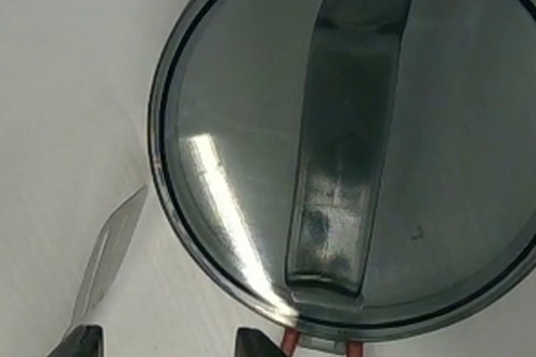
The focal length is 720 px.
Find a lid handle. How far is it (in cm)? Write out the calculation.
Pixel: (352, 68)
Edge pixels: (302, 125), (387, 139)
Size in the image = √((387 − 302)² + (139 − 125)²) = 86 px
True size ≈ 2.3 cm
Distance = focal length × true size ÷ size in the image = 720 × 2.3 ÷ 86 = 19.3 cm
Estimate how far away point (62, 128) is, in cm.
27.9
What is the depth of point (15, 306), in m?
0.319
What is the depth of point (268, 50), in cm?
23.5
